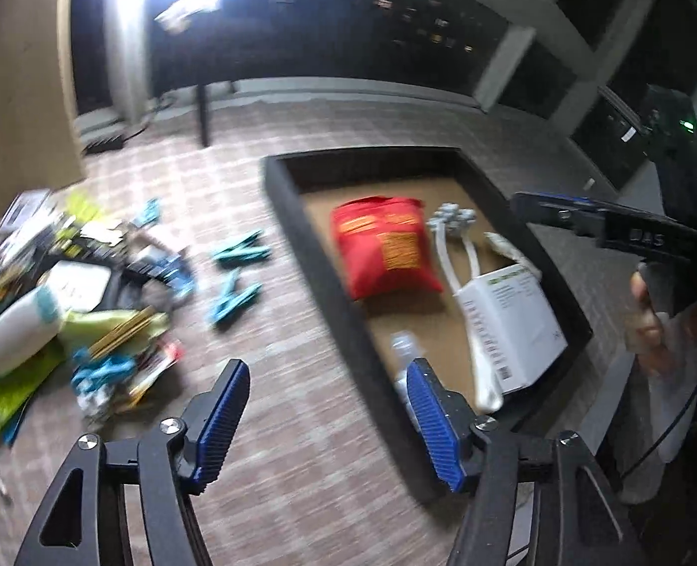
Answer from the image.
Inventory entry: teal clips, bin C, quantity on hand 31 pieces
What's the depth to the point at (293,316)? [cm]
26.7
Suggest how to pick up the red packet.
Pinch it gently without crushing it.
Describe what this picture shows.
A gripper with blue-padded fingers faces a checked surface holding a cluttered pile of small items, some teal clips, and a black-rimmed tray with a red packet and a white box inside, while another dark robotic arm reaches in from the right.
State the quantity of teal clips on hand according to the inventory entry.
The inventory entry lists 31 pieces on hand.
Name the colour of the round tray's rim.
The tray isn't round but rectangular, and its rim is black.
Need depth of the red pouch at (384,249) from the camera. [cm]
27.4
